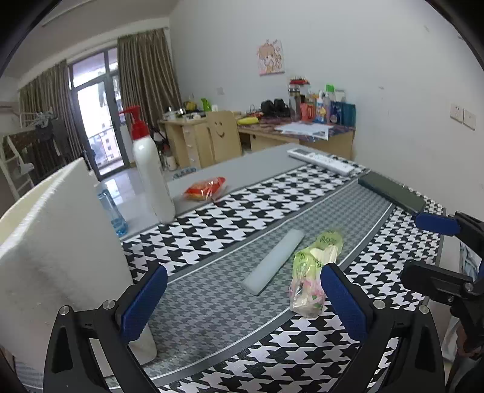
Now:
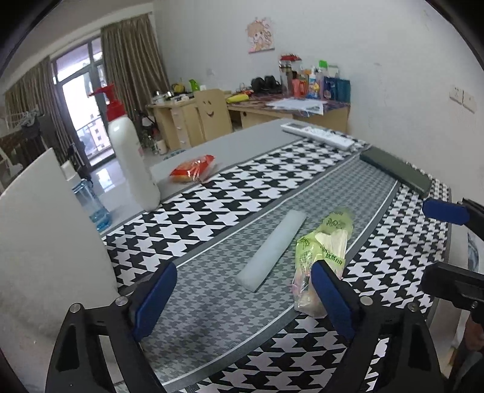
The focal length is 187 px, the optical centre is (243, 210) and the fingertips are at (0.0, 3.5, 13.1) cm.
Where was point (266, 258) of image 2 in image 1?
[268, 269]
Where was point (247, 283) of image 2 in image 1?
[251, 288]
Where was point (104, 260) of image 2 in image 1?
[122, 263]
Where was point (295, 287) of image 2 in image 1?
[291, 292]
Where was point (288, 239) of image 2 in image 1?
[288, 253]
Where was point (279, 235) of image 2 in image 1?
[280, 250]
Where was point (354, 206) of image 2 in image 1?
[349, 227]
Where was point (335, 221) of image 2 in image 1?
[327, 238]
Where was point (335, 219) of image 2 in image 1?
[327, 236]
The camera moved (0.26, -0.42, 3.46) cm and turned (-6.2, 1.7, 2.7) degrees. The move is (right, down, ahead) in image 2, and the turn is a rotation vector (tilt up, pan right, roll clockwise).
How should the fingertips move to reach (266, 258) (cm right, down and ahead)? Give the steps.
Same point in image 1: (268, 269)
Lens distortion: too large to triangulate
Estimated depth ≈ 17.0 cm
Right of the camera = (x − centre x) × depth ÷ focal length = (266 − 243) × 17.0 ÷ 187 = 2.1 cm
Down from the camera = (y − centre y) × depth ÷ focal length = (258 − 210) × 17.0 ÷ 187 = 4.4 cm
Offset = (right, down, depth) − fingertips = (2.1, 4.4, 17.0) − (0.0, 3.5, 13.1) = (2.1, 0.9, 3.9) cm
Between the fingers? no
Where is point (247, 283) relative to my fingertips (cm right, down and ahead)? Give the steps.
Same point in image 1: (251, 288)
Lens distortion: too large to triangulate
Estimated depth ≈ 15.6 cm
Right of the camera ≈ 0.4 cm
Down from the camera ≈ 6.4 cm
Offset = (right, down, depth) − fingertips = (0.4, 6.4, 15.6) − (0.0, 3.5, 13.1) = (0.4, 2.9, 2.5) cm
Between the fingers? no
